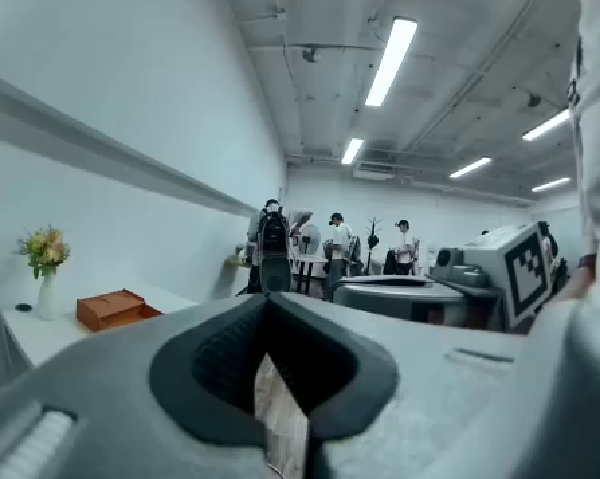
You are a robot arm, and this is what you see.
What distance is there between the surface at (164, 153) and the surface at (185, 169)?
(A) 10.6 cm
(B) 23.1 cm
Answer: (B) 23.1 cm
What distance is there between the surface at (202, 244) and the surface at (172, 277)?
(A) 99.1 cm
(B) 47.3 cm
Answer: (B) 47.3 cm
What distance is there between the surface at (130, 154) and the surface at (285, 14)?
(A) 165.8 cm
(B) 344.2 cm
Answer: (A) 165.8 cm
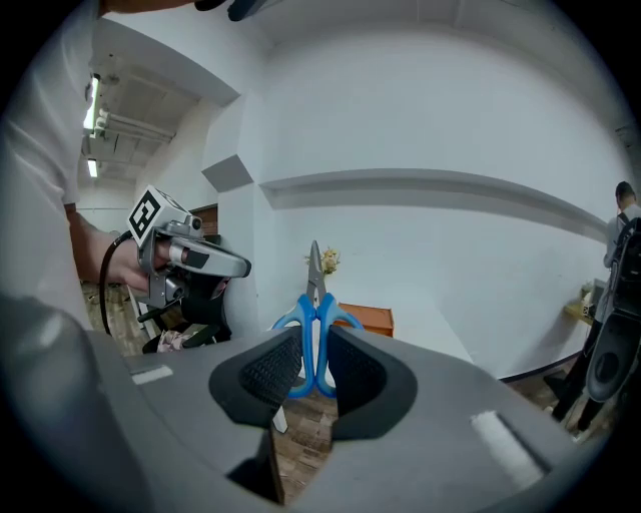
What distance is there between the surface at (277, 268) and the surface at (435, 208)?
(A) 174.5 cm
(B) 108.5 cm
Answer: (B) 108.5 cm
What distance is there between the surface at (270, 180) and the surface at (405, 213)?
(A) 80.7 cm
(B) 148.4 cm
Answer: (A) 80.7 cm
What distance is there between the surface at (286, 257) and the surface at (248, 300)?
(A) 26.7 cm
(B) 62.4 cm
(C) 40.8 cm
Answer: (C) 40.8 cm
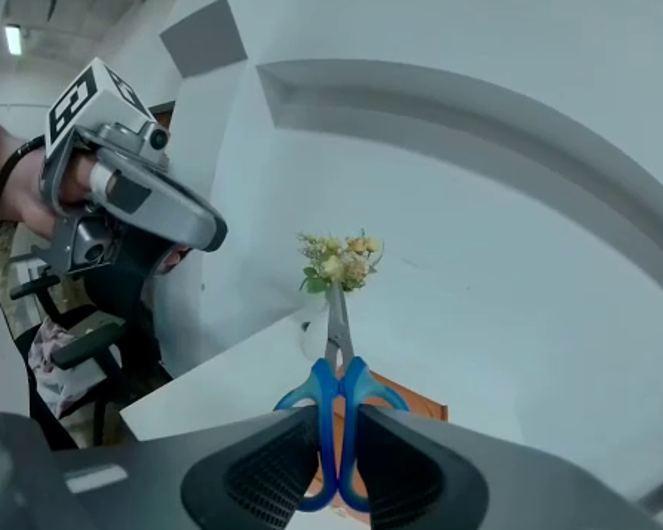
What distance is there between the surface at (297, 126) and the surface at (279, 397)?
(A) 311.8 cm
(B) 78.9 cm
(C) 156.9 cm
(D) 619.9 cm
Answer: (B) 78.9 cm
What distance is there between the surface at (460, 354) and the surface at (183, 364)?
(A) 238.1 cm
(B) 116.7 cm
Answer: (B) 116.7 cm
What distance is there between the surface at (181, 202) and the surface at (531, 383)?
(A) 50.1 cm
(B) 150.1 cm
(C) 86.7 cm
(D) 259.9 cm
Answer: (C) 86.7 cm
